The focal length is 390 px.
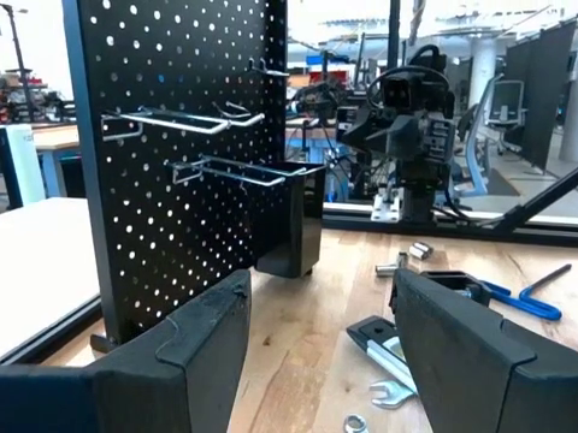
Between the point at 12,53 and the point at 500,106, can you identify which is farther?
the point at 500,106

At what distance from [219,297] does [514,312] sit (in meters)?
0.470

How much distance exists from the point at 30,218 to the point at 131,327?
0.686 meters

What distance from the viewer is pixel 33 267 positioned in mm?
605

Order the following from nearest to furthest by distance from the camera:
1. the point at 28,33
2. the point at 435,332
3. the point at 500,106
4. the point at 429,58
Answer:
the point at 435,332 → the point at 429,58 → the point at 28,33 → the point at 500,106

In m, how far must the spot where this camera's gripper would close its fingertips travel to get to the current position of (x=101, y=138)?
0.249

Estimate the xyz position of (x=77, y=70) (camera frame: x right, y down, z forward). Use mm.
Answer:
(-147, -102, 272)

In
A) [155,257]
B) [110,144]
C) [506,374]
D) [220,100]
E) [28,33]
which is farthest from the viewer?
[28,33]

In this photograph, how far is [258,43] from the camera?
0.477 m

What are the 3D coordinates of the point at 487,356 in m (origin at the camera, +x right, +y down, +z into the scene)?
(0.033, 0.023, 0.064)

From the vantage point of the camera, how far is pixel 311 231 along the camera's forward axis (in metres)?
0.499

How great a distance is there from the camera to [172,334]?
67mm

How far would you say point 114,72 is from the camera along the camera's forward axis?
29.9 centimetres

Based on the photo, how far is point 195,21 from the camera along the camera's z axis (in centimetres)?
37.5

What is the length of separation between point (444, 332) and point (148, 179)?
319mm

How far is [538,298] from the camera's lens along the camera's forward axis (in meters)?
0.481

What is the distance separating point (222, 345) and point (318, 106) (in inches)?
87.87

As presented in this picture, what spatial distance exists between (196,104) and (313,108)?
6.172 ft

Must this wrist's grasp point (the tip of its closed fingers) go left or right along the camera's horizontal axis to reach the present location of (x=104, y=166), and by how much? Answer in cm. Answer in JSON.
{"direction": "left", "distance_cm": 15.2}

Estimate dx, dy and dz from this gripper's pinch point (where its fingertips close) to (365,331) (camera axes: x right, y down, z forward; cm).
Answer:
(6.4, 9.2, 26.9)

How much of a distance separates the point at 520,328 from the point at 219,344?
0.183 ft

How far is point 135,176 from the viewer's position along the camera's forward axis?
335 mm

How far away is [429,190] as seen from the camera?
677 millimetres

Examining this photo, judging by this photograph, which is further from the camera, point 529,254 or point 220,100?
point 529,254

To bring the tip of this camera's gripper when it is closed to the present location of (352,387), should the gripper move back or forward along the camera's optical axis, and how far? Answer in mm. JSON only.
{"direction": "forward", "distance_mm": 230}

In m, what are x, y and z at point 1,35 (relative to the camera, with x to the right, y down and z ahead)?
(-2.776, -1.752, 3.762)

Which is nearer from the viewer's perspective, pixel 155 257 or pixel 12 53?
pixel 155 257
